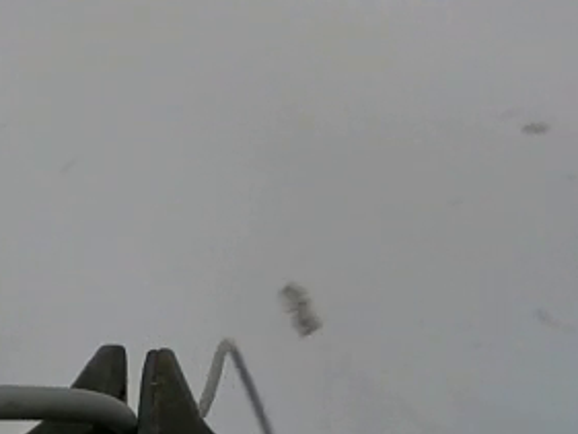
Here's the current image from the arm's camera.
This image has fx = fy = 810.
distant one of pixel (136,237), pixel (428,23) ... pixel (428,23)
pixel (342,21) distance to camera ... 54.0 cm
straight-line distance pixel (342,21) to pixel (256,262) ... 19.0 cm
